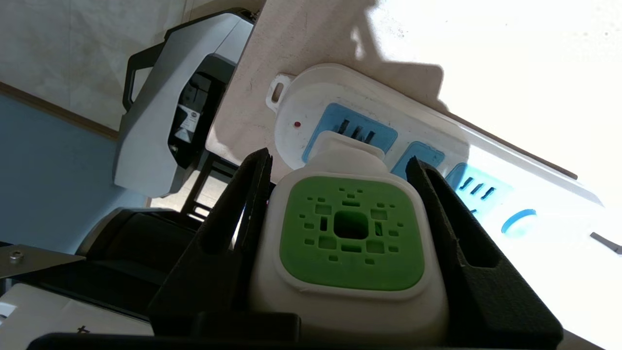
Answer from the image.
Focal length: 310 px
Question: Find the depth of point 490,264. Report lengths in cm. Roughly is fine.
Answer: The camera is 8 cm from point 490,264.

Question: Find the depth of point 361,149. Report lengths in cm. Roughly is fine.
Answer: The camera is 13 cm from point 361,149.

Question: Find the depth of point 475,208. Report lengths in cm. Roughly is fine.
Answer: The camera is 16 cm from point 475,208.

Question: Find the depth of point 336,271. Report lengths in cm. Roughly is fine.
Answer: The camera is 8 cm from point 336,271.

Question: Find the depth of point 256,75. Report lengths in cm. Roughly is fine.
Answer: The camera is 16 cm from point 256,75.

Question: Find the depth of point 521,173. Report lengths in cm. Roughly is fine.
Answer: The camera is 15 cm from point 521,173.

